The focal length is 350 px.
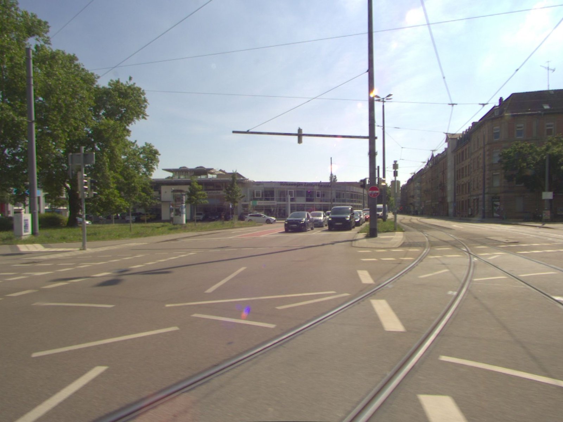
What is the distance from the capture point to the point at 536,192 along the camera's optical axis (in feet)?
169

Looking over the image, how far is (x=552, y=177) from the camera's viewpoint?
142ft

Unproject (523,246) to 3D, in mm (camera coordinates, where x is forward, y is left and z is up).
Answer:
(14596, -10376, -1453)

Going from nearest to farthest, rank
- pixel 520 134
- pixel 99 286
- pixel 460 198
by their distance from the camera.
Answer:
pixel 99 286, pixel 520 134, pixel 460 198

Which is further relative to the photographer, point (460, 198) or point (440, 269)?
point (460, 198)

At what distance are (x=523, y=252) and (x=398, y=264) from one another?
6.34 metres

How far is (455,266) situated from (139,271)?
8.46 meters

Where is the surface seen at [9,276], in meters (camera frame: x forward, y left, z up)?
(8.60, 6.71, -1.57)

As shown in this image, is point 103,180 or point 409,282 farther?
point 103,180

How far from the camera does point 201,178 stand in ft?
211

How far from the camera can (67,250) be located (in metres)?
15.2

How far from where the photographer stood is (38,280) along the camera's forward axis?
26.0ft

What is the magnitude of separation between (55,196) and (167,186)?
21.0m

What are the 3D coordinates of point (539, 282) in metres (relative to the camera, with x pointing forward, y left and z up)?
(7.18, -5.45, -1.47)

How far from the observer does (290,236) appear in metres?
21.6

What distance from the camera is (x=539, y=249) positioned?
13504 millimetres

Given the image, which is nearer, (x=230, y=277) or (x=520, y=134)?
(x=230, y=277)

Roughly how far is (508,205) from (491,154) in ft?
26.9

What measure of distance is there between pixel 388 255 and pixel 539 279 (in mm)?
4747

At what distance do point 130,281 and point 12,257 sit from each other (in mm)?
8366

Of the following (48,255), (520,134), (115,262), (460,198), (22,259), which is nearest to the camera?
(115,262)

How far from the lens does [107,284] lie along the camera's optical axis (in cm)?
730

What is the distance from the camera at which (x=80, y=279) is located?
318 inches
